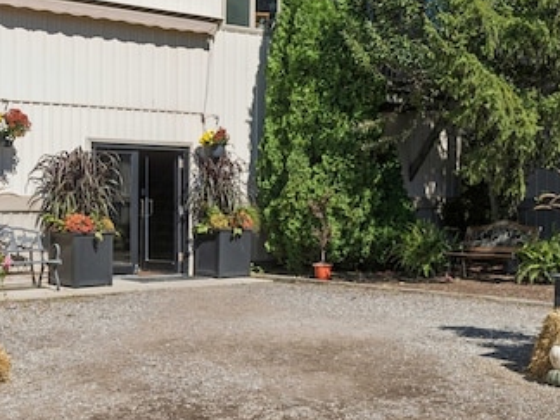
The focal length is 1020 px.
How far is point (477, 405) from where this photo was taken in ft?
22.9

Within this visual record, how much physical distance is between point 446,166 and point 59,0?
312 inches

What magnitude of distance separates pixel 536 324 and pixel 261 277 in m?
5.33

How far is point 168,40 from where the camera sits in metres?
15.3

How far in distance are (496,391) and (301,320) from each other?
12.8ft

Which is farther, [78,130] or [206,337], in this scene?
[78,130]

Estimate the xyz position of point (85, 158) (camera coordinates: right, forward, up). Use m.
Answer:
(-2.64, 13.85, 0.70)

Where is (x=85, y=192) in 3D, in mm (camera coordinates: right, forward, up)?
(-2603, 13673, 232)

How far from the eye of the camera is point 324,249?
49.2ft

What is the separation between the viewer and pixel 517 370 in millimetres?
8259

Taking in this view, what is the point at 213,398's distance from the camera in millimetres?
7151

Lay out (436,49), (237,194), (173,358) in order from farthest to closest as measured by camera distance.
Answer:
(237,194)
(436,49)
(173,358)

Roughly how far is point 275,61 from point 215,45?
101 cm

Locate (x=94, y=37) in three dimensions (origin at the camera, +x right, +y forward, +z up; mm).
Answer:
(-2643, 14522, 2460)

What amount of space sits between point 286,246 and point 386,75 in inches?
117

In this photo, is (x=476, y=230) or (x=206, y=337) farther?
(x=476, y=230)

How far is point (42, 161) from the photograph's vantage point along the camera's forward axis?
13894 mm

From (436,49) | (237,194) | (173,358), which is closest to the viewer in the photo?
(173,358)

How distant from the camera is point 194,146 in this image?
1557 cm

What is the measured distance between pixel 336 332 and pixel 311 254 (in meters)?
5.22

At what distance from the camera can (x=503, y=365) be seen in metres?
8.49

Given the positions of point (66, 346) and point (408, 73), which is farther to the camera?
point (408, 73)

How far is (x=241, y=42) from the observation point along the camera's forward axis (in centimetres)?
1613
